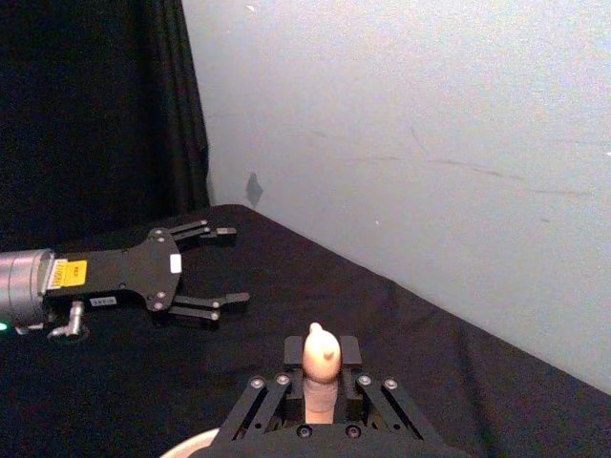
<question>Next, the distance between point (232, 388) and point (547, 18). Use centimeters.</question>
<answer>I get 42.4 centimeters.</answer>
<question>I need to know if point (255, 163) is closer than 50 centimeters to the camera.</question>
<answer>No</answer>
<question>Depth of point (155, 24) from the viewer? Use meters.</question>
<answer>Approximately 0.780 meters.</answer>
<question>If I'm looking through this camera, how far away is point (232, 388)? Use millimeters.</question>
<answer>Looks like 364 millimeters.</answer>
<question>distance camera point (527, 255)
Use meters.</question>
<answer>Looks like 0.365 meters.</answer>
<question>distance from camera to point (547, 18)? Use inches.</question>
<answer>It's about 11.8 inches away.</answer>
